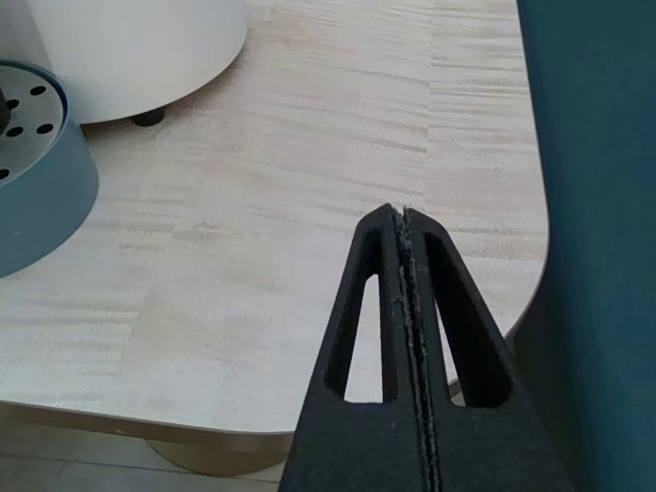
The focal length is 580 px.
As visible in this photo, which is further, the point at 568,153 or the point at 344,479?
the point at 568,153

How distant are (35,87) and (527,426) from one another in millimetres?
314

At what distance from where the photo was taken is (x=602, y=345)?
62.1 cm

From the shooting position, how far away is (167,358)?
0.847ft

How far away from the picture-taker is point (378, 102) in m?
0.38

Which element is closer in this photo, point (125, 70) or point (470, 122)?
point (125, 70)

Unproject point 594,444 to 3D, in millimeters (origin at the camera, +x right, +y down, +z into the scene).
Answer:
(269, 200, 568)

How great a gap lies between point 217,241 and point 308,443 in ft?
0.77

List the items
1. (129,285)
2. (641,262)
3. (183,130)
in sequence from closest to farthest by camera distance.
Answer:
(129,285), (183,130), (641,262)

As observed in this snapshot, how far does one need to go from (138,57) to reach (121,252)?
112 mm

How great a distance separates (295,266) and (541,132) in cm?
66.6

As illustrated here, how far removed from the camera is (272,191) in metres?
0.33

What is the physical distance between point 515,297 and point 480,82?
183mm

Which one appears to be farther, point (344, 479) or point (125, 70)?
point (125, 70)

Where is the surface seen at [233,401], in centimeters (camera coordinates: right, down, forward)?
(-3.9, 6.5, 24.4)

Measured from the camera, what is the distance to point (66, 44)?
30.8 cm

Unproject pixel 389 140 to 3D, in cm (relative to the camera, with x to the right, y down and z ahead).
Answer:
(3.8, -6.5, 35.7)

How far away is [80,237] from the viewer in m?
0.30

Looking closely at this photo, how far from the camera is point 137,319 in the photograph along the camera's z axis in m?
0.27

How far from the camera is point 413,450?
74 mm

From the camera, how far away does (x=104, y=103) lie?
337 mm

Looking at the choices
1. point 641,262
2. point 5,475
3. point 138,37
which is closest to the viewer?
point 138,37

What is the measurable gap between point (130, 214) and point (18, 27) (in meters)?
0.11
